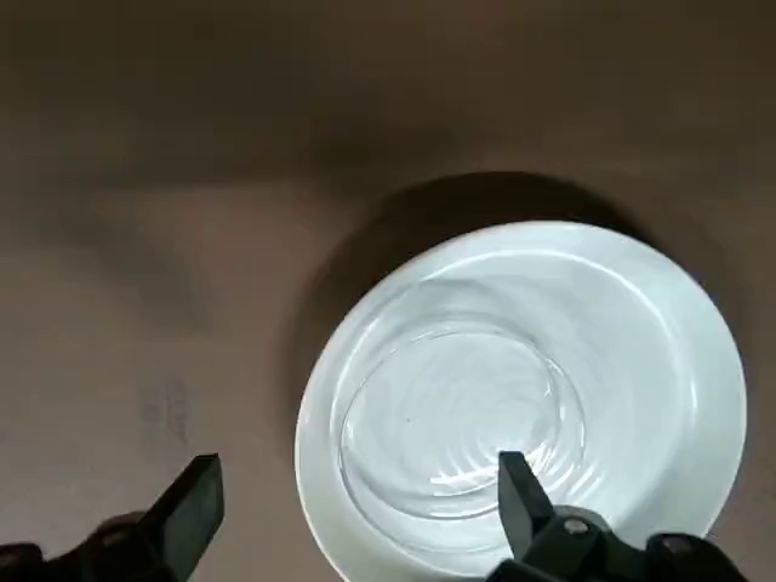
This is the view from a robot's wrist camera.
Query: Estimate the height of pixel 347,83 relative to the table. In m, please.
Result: 0.000
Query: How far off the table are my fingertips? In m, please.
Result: 0.045
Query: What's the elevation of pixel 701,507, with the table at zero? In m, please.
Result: 0.017
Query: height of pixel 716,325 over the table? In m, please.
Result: 0.020
